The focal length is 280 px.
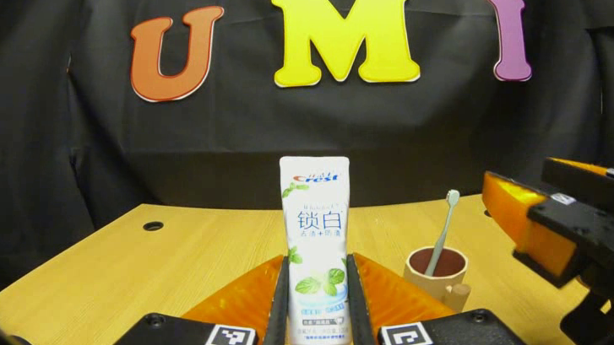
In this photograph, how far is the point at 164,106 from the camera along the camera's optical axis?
58.8cm

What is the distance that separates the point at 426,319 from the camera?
7.7cm

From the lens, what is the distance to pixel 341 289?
114 mm

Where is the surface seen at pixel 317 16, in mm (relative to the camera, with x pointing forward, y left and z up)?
(520, -19, 402)

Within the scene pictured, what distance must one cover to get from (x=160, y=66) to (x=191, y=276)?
55.4 centimetres

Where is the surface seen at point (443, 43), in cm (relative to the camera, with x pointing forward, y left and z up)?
(51.3, -32.6, 34.4)

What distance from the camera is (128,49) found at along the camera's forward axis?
541 millimetres

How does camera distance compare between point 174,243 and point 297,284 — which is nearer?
point 297,284

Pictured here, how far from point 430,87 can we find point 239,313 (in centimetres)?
62.8

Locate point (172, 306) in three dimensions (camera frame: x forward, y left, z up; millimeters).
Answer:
(302, 189, -219)

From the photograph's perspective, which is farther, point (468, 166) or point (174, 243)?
point (468, 166)

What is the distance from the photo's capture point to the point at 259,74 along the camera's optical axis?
567 mm

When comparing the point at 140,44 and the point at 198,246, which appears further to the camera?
the point at 140,44

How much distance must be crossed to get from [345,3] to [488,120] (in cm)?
48.6

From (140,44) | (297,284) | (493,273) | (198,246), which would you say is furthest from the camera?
(140,44)

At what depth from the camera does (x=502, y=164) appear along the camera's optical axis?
0.59 metres

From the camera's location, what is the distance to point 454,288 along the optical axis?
22.2cm

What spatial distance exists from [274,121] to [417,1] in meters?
0.49

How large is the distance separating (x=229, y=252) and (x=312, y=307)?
39.2 centimetres

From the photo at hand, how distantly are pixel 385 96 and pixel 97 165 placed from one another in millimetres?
792

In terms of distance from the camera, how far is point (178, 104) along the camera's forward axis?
586 mm

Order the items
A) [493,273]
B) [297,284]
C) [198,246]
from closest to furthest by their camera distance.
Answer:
[297,284], [493,273], [198,246]

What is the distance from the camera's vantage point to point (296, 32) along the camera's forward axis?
0.53 m
